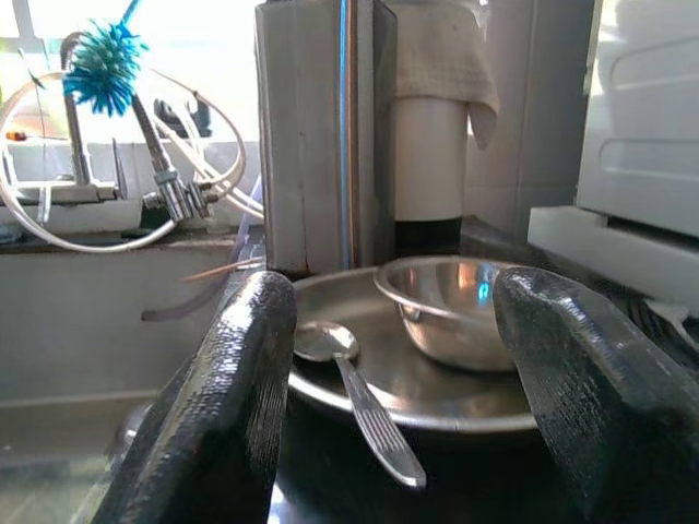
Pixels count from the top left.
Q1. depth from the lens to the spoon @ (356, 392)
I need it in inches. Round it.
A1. 7in

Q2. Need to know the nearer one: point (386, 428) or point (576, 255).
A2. point (386, 428)

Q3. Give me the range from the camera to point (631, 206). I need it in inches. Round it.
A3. 17in

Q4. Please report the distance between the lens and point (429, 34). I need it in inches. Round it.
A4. 18in

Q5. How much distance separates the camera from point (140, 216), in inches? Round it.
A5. 25in

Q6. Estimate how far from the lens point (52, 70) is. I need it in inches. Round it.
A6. 23in

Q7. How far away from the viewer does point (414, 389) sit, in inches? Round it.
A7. 9in

